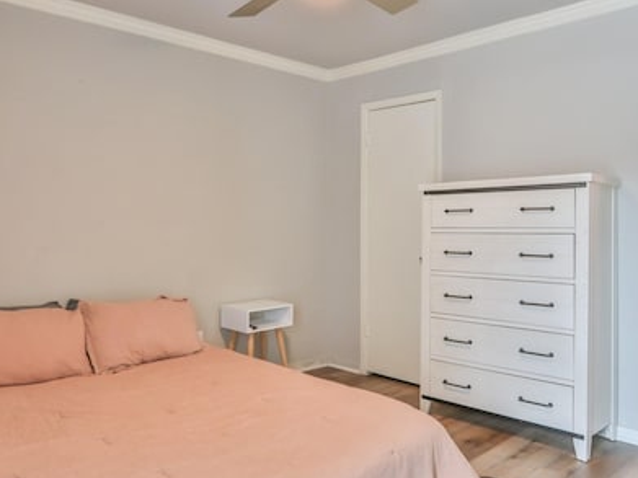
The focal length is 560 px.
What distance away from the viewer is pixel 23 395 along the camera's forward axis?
236 cm

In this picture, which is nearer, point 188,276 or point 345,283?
point 188,276

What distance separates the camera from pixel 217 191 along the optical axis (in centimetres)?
387

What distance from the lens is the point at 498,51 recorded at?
3551 millimetres

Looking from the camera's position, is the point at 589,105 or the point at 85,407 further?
the point at 589,105

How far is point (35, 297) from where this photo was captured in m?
3.04

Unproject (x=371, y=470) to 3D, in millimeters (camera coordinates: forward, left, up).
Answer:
(1778, -165, -737)

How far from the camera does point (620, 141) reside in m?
3.08

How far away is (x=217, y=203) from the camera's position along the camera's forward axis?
387 centimetres

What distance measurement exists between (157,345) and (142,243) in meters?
0.78

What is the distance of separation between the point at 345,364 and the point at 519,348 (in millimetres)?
1808

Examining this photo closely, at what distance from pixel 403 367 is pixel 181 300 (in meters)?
1.79

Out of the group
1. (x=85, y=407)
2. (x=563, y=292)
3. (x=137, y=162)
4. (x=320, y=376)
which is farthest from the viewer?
(x=320, y=376)

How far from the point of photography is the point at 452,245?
3.27 m

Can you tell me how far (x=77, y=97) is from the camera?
3.20m

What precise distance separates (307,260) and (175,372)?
6.30ft

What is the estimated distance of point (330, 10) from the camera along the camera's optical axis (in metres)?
3.24

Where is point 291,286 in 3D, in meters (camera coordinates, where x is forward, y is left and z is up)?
(4.36, 0.22, -0.37)

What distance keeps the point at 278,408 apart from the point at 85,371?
1115 millimetres

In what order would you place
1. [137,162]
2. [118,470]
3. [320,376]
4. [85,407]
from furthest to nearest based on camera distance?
1. [320,376]
2. [137,162]
3. [85,407]
4. [118,470]

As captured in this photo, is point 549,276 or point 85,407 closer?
point 85,407

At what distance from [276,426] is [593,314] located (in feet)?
5.76

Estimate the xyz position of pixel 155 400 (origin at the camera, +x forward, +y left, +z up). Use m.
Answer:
(2.31, 0.68, -0.67)
